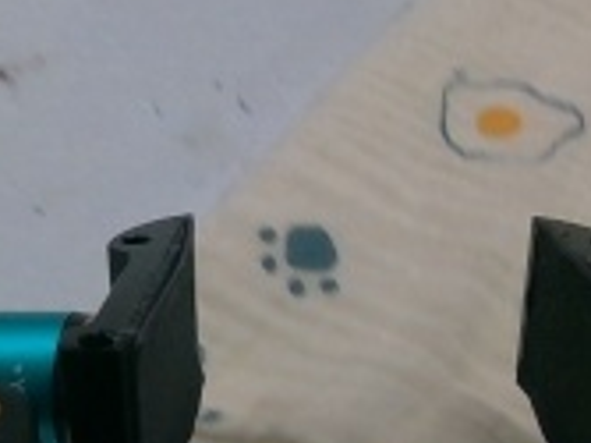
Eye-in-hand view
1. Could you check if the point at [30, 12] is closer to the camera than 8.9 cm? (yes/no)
no
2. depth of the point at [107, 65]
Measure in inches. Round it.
about 8 in
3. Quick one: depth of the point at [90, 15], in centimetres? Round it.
about 20 cm
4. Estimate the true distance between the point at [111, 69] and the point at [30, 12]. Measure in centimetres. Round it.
about 3 cm
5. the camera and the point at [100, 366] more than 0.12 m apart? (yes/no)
no
